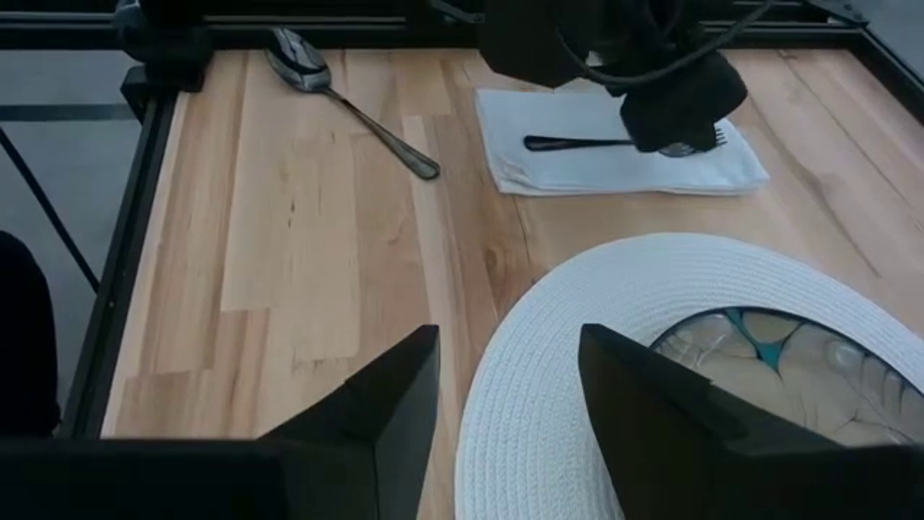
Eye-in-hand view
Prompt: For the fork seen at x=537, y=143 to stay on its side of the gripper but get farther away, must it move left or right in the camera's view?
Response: Right.

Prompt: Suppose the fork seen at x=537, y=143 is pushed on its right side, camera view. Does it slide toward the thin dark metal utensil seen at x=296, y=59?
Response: Yes.

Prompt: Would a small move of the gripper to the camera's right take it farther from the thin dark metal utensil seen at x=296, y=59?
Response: Yes.

